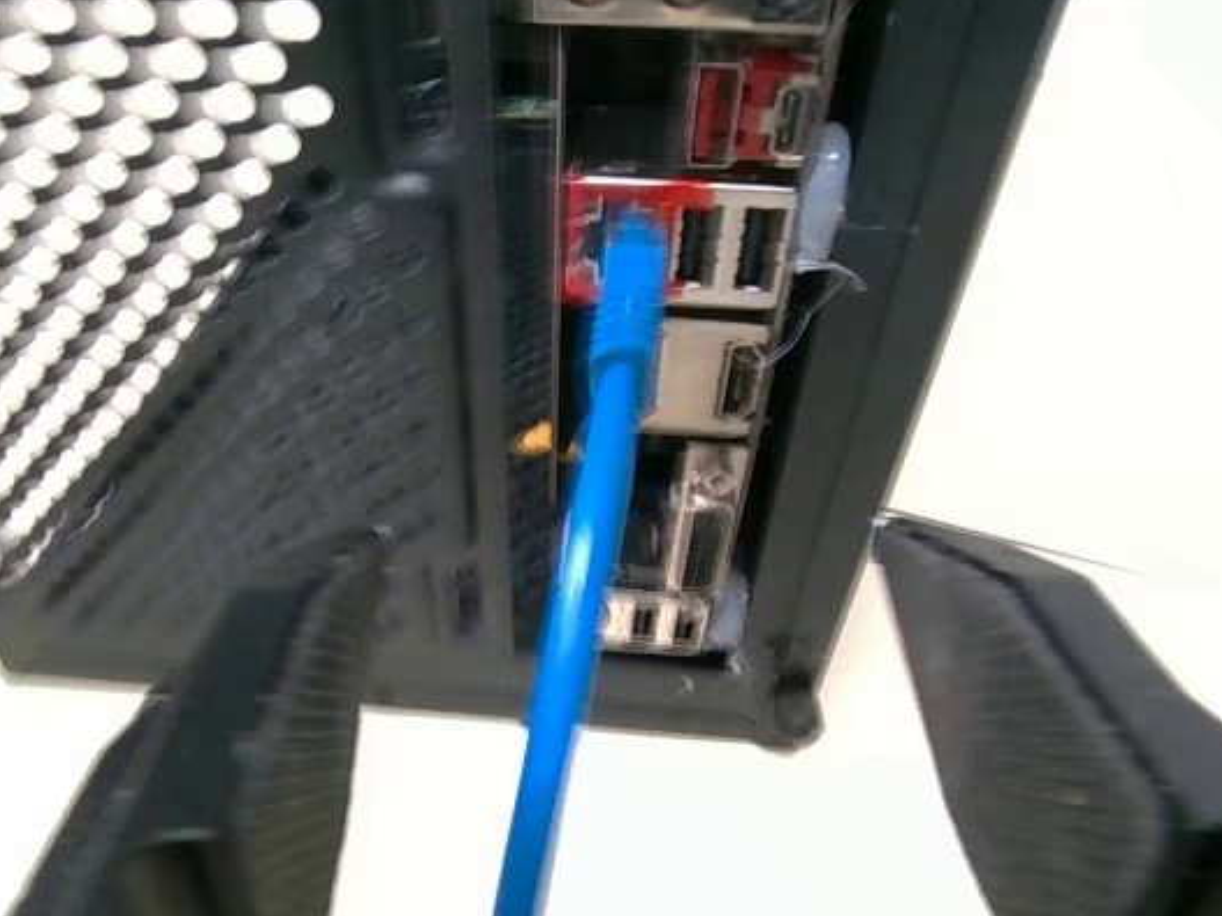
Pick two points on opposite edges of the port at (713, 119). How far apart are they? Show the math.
Actual span: about 1.3 cm
Endpoints: (708, 166), (719, 65)
Span in pixels = sqrt((719 - 708)^2 + (166 - 65)^2) = 102 px
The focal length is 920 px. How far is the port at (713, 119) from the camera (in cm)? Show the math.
Depth = focal length * actual span / span in pixels = 920 * 1.3 / 102 = 11.7 cm
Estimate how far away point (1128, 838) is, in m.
0.063
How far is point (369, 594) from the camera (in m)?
0.094
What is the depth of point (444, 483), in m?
0.170
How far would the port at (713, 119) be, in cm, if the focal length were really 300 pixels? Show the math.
Depth = focal length * actual span / span in pixels = 300 * 1.3 / 102 = 3.8 cm
